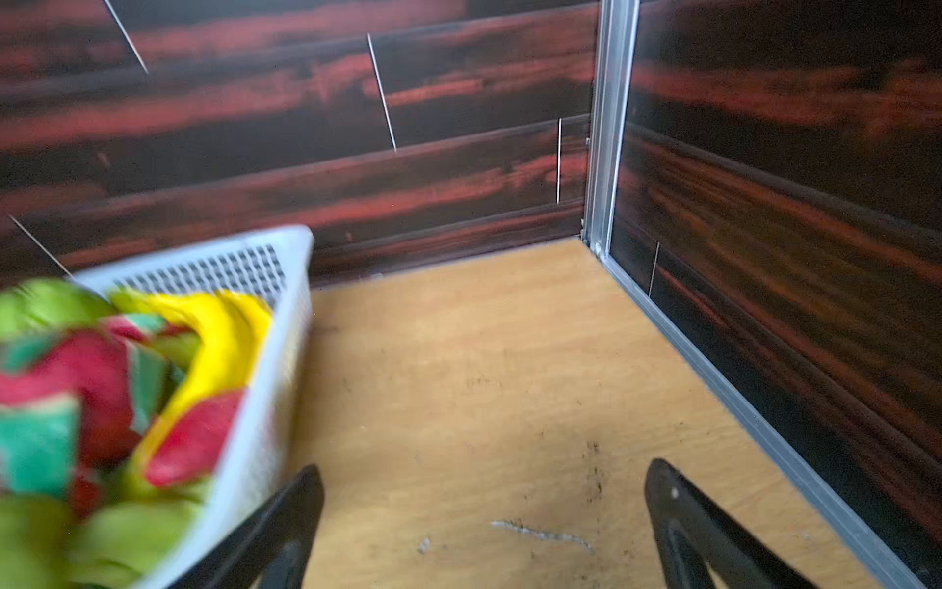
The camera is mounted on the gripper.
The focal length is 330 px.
(1) Rotate the picture 90 degrees anticlockwise: which edge, bottom or top, is the fake fruits near (102, 377) now closer to?
Solution: Bottom.
(2) Would shifting the gripper to the right, as the camera sees it, shrink its sideways misalignment with the fake fruits near (102, 377)?
Solution: No.
(3) Which way should a virtual pan shift the view, right or left, so that the white perforated basket near (285, 315) drifts toward the edge?
Solution: Right.
